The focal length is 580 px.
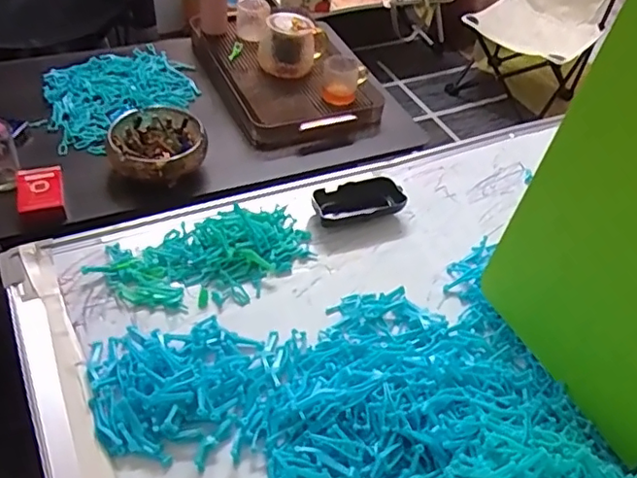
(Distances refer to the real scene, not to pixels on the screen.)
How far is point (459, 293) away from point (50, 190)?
57.6 cm

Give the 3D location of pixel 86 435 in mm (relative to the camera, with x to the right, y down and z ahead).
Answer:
(-183, 155, 457)

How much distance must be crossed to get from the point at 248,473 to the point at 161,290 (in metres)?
0.203

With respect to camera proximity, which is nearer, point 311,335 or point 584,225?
point 584,225

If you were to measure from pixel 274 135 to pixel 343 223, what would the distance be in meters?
0.335

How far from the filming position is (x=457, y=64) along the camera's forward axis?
200.7cm

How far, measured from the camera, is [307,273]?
0.607 metres

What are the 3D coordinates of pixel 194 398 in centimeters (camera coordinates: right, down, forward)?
(-10.0, 13.0, 47.0)

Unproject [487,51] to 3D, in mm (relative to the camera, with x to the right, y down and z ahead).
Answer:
(554, -615, 1893)

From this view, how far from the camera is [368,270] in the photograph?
2.042ft

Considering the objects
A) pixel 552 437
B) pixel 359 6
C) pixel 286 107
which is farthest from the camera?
pixel 359 6

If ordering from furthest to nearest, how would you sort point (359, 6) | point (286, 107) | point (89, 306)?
point (359, 6), point (286, 107), point (89, 306)

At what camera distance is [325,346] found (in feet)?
1.779

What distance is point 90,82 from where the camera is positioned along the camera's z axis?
1021 millimetres

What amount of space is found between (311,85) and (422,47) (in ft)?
3.603

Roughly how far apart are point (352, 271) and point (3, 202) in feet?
1.734

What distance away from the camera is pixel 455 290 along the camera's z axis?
615 mm

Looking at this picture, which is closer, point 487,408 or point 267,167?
point 487,408

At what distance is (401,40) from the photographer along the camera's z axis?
191.5 centimetres

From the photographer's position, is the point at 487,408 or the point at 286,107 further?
the point at 286,107

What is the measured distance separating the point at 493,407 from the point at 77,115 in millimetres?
812

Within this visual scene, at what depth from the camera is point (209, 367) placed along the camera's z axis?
19.49 inches

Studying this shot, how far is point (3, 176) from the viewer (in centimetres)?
85.3
